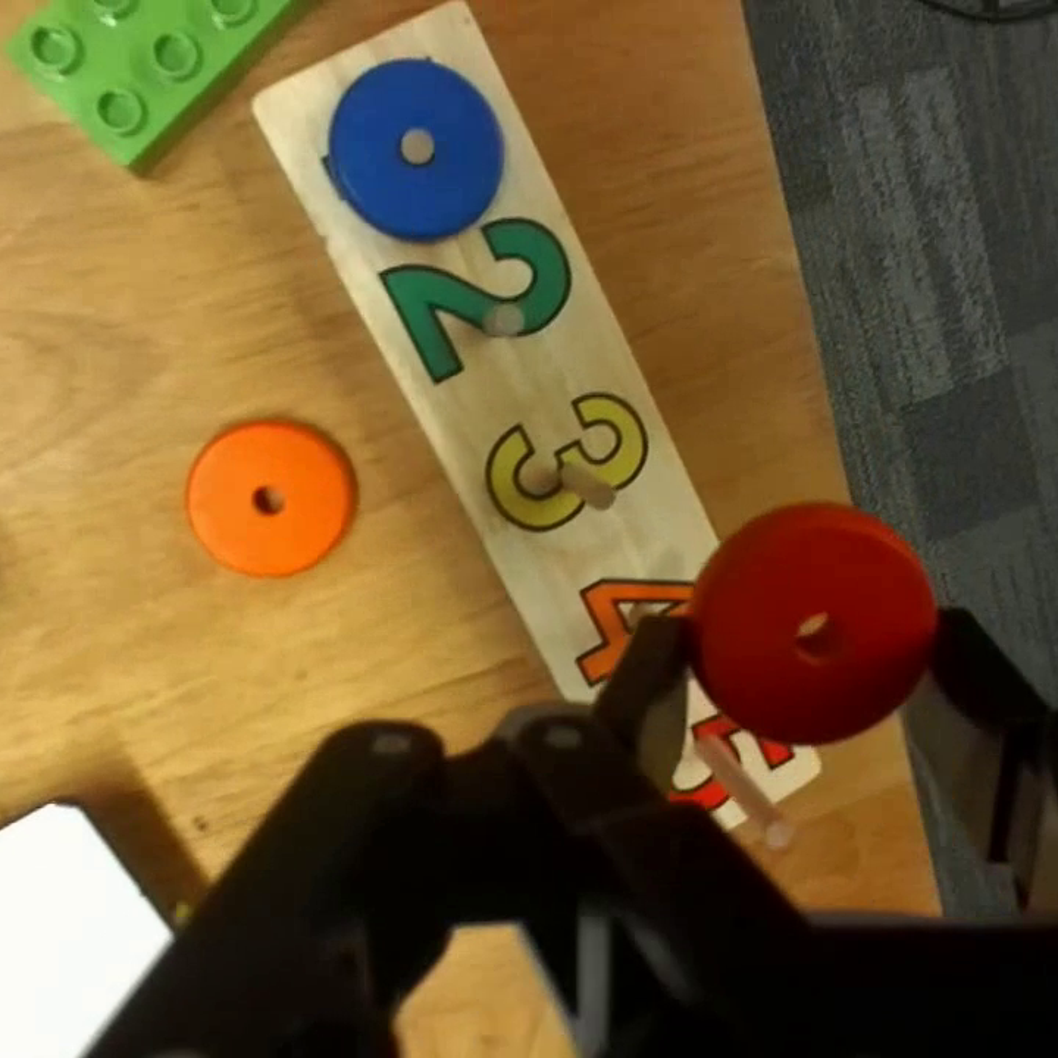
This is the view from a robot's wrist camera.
Prompt: Which horizontal direction in the frame leads the pale numbered board @ (531, 401) to the green block @ (132, 60)?
A: right
B: left
Response: B

Prompt: Which side of the pale numbered board @ (531, 401) is the orange disc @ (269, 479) on in the image, left or right?
A: right
B: left
Response: B

Prompt: Is the orange disc thinner than 70 mm across?
A: No
B: Yes
Response: B

Prompt: vertically in the picture, does the green block @ (132, 60) go down or up to reach the pale numbered board @ (531, 401)?
A: up
B: down
Response: B

Prompt: To get the green block @ (132, 60) onto the orange disc, is the required image direction down or up?
A: down
B: up
Response: A

